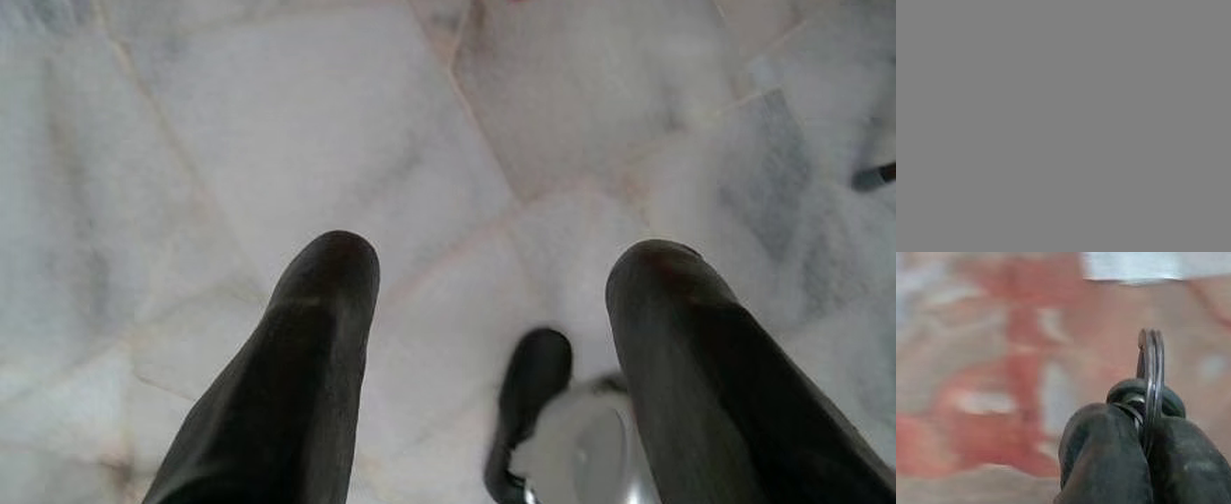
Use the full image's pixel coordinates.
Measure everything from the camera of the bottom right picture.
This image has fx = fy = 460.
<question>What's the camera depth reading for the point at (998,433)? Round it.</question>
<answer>Close to 8 in.</answer>
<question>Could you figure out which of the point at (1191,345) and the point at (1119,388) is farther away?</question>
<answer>The point at (1191,345) is deeper.</answer>
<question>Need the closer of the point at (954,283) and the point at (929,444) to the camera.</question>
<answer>Pretty sure it's the point at (954,283).</answer>
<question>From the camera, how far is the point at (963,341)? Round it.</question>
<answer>Maybe 7 in.</answer>
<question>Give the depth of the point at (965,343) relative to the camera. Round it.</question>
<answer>That's 7 in.</answer>
